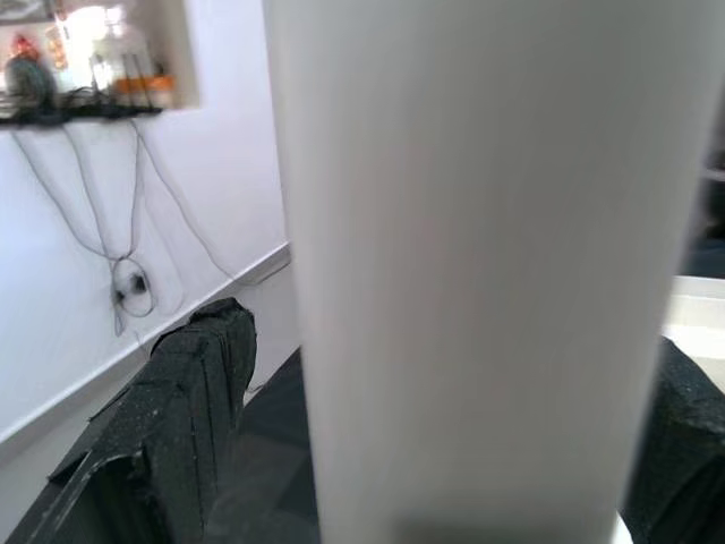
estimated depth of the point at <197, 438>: 0.070 m
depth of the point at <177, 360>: 0.072 m
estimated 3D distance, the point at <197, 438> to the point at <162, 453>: 0.009 m
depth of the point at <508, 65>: 0.034 m
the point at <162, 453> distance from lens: 0.061 m
